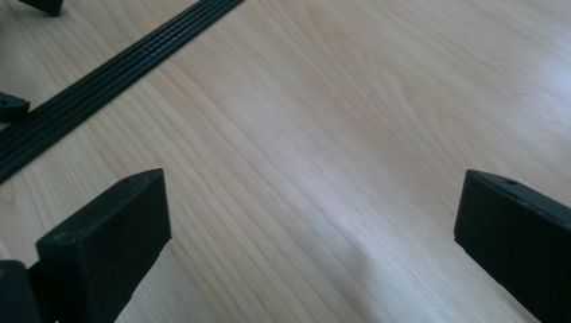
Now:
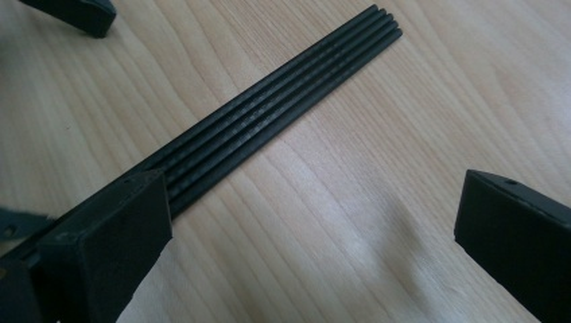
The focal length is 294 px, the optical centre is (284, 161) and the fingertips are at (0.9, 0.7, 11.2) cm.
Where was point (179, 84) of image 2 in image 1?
[108, 37]
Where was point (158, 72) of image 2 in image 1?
[94, 32]
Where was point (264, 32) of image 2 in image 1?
[163, 4]
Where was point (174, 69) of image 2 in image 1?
[104, 29]
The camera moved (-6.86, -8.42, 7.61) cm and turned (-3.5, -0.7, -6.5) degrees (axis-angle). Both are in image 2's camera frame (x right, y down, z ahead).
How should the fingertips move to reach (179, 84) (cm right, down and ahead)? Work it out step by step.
Match in image 1: (108, 37)
Lens distortion: small
Corrected for the turn = (108, 37) rotated by (3.5, 0.7, 6.5) degrees = (124, -3)
Shift in y = -3 − 84 = -87 px
Pixels from centre = -3 − 161 = -164 px
Depth = (focal length × move down − pixels from centre × move ahead) / shift = (294 × (-8.42) − (-164) × 7.61) / (-87) = (-2475.48 − (-1248.04)) / (-87) = -1227.44 / (-87) = 14.1 cm
Right of the camera = (x − centre x) × depth / focal length = (179 − 284) × 14.1 / 294 = -5.0 cm
Down from the camera = (y − centre y) × depth / focal length = (84 − 161) × 14.1 / 294 = -3.7 cm
From the fingertips = (right, down, depth) − fingertips = (-5.0, -3.7, 14.1) − (0.9, 0.7, 11.2) = (-5.9, -4.4, 2.9) cm
Between the fingers? no
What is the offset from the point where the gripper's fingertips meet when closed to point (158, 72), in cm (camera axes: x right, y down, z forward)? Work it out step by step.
Match in image 1: (94, 32)
Lens distortion: small
Corrected for the turn = (94, 32) rotated by (3.5, 0.7, 6.5) degrees = (110, -10)
Shift in y = -10 − 72 = -82 px
Pixels from centre = -10 − 161 = -171 px
Depth = (focal length × move down − pixels from centre × move ahead) / shift = (294 × (-8.42) − (-171) × 7.61) / (-82) = (-2475.48 − (-1301.31)) / (-82) = -1174.17 / (-82) = 14.3 cm
Right of the camera = (x − centre x) × depth / focal length = (158 − 284) × 14.3 / 294 = -6.1 cm
Down from the camera = (y − centre y) × depth / focal length = (72 − 161) × 14.3 / 294 = -4.3 cm
From the fingertips = (right, down, depth) − fingertips = (-6.1, -4.3, 14.3) − (0.9, 0.7, 11.2) = (-7.0, -5.0, 3.1) cm
Between the fingers? no
